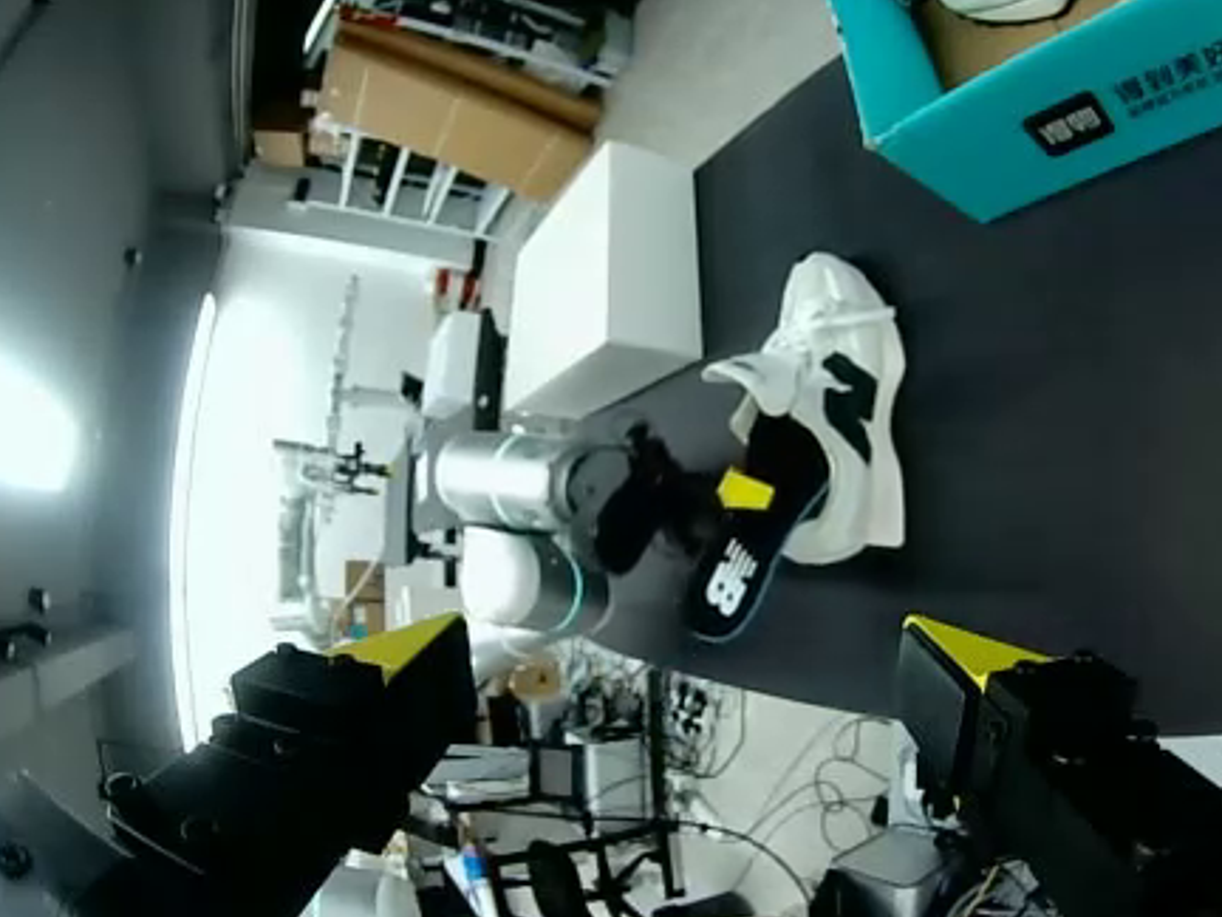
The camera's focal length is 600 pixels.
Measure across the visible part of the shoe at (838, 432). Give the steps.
Real size ≈ 24.2 cm
Edge pixels: (781, 303), (890, 548)
Size in the image = sqrt((890 - 781)^2 + (548 - 303)^2) = 268 px
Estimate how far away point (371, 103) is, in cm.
291.5
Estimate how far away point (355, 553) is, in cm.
377.7
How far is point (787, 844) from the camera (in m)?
1.445
